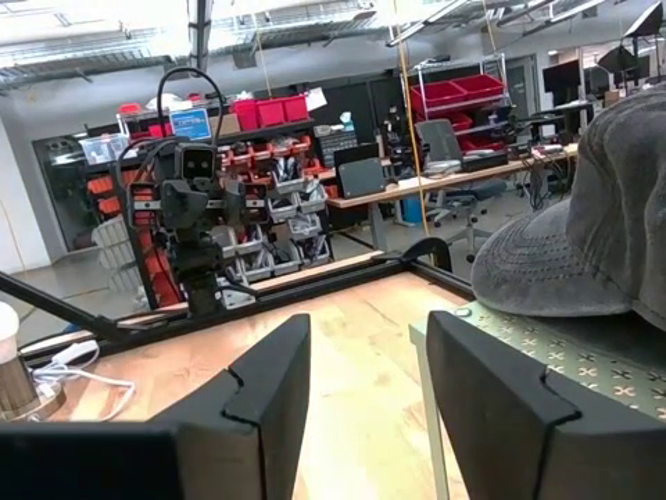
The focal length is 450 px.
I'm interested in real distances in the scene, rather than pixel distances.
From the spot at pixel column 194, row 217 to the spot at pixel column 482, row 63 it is 6.03 m.
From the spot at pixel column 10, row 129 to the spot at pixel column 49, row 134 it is 0.41 m.
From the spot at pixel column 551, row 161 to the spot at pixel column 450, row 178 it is 0.76 m.
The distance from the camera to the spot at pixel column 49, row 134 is 5.22 m.
